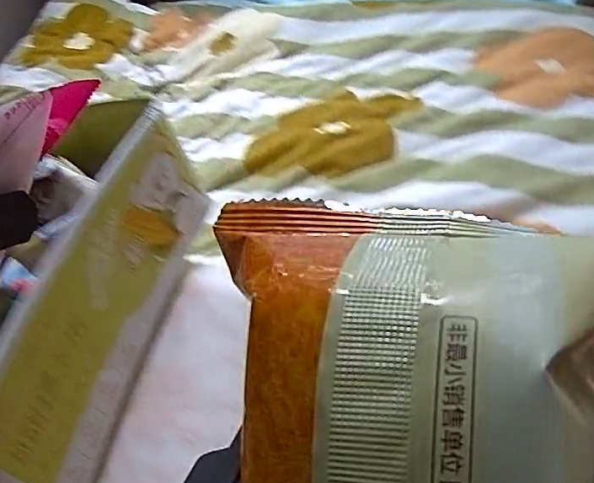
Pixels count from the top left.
Camera distance of point x=433, y=374? [m]
0.074 m
What's the distance from my viewpoint to point x=238, y=90? [m]
0.980 m
Tell me the distance from the viewpoint to point x=168, y=32. [m]
1.221 m
What depth does the camera see point x=410, y=228 at? [m]
0.101 m
is point x=109, y=95 closer than 0.54 m to the camera
(Y/N)
N
Does the gap between the lens and point x=95, y=302 exceed 0.2 m? (Y/N)
Y
